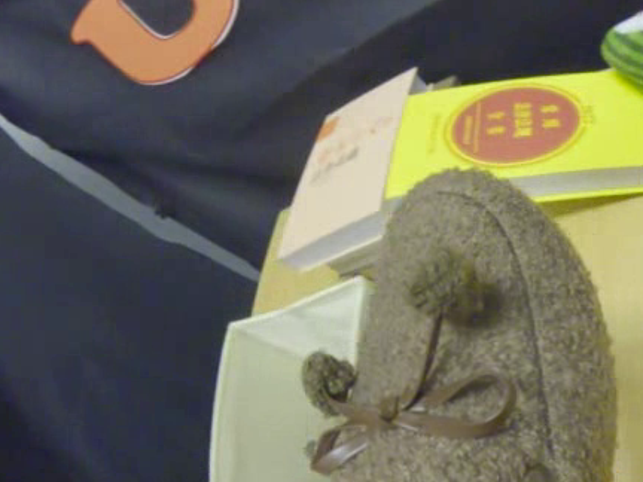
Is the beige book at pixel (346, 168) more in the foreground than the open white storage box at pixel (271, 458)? No.
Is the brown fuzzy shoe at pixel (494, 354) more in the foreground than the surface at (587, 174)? Yes.
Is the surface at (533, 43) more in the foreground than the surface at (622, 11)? No.
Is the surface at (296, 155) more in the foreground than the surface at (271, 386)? No.
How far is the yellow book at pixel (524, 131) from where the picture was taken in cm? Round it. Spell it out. Forty-two centimetres.
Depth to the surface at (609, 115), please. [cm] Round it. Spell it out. Thirty-nine centimetres.
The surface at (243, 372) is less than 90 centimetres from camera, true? Yes.
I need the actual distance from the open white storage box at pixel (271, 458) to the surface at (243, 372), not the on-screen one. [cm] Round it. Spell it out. Nine centimetres.
